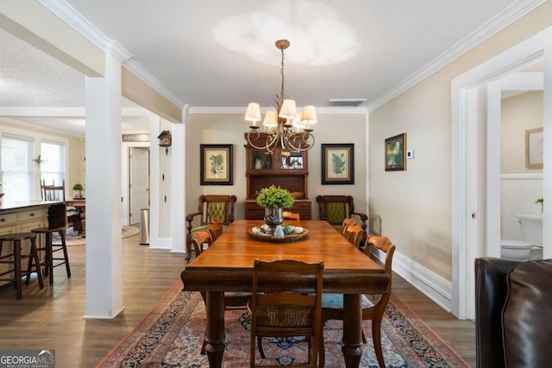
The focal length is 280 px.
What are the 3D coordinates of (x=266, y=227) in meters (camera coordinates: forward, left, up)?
(2.51, 0.08, -0.39)

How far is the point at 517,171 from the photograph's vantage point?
4160mm

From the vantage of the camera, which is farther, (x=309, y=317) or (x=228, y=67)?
(x=228, y=67)

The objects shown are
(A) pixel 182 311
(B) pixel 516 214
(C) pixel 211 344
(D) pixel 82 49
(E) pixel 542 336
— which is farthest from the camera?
(B) pixel 516 214

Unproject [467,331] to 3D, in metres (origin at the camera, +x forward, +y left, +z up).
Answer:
(2.31, -1.55, -1.20)

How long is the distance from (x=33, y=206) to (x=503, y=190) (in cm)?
646

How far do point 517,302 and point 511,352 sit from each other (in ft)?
0.47

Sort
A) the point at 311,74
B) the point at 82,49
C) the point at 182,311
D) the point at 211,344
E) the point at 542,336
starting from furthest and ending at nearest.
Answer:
the point at 311,74, the point at 182,311, the point at 82,49, the point at 211,344, the point at 542,336

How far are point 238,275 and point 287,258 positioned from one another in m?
0.37

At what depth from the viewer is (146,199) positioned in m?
8.23

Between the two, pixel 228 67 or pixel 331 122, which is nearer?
pixel 228 67

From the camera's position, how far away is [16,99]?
14.8 feet

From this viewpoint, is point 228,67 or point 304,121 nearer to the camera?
point 304,121

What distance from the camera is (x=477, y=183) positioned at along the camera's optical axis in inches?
97.8

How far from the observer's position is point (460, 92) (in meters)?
2.55

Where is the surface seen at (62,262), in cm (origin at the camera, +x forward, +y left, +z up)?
(391, 295, -108)

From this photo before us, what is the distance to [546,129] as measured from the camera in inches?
69.0

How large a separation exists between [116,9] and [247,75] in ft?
4.99

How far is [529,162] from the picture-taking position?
4004 millimetres

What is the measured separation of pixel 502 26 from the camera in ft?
6.95

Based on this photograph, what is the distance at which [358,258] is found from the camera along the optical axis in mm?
1769

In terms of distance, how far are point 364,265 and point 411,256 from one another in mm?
2223

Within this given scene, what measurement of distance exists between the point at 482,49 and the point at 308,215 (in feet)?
9.66
